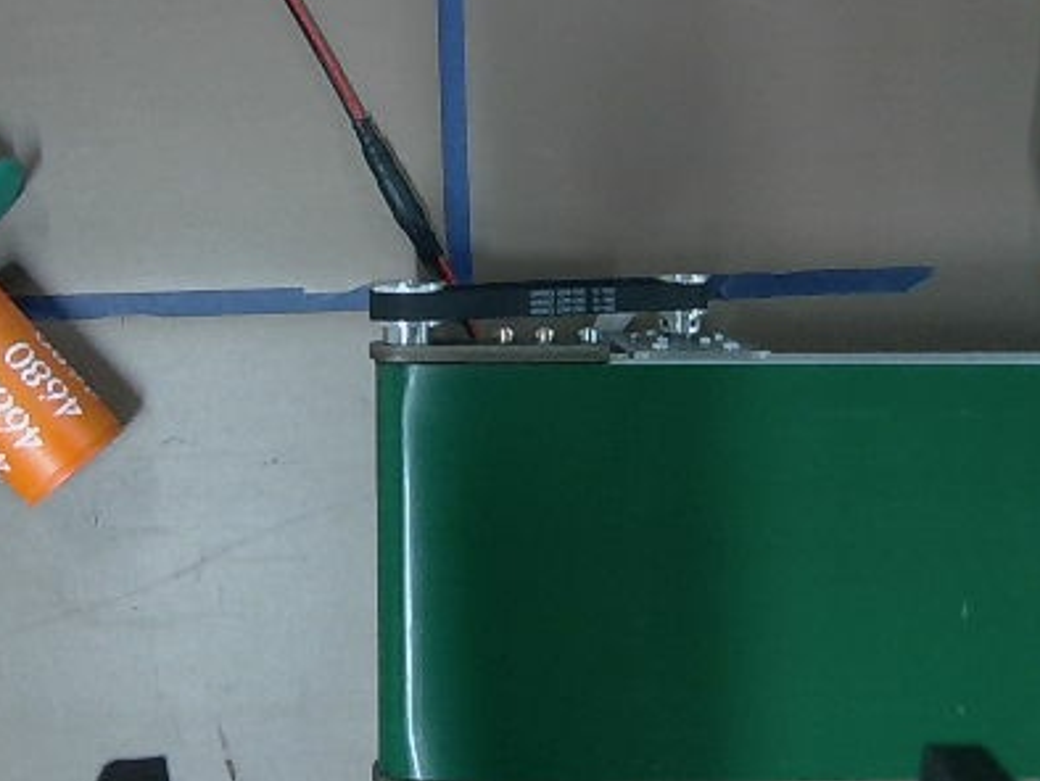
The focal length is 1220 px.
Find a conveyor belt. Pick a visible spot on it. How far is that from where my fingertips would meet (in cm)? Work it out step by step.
Where the fingertips would meet: at (534, 780), depth ≈ 16.0 cm
Conveyor belt: at (827, 560), depth ≈ 42.5 cm
Ahead = object depth − fingertip depth = 42.5 − 16.0 = 26.5 cm
Right of the fingertips ≈ 12.1 cm
Down from the fingertips ≈ 2.0 cm
Distance = √(ahead² + right² + down²) = √(26.5² + 12.1² + 2.0²) = 29.2 cm
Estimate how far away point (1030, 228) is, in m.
0.49
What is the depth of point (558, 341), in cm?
47.0
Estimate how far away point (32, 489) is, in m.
0.47
